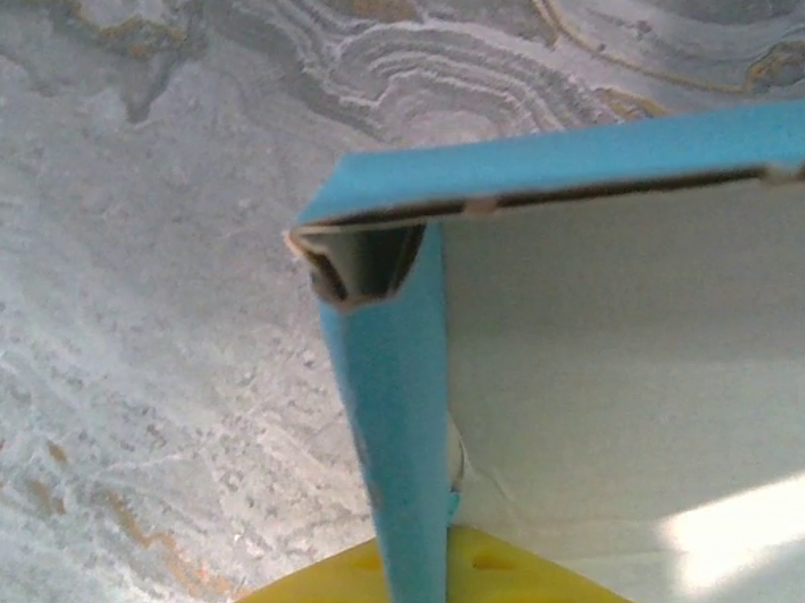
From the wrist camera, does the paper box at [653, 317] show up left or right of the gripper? right
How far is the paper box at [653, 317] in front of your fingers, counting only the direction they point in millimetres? ~26mm
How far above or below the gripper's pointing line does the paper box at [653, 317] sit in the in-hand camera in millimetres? up: 30mm
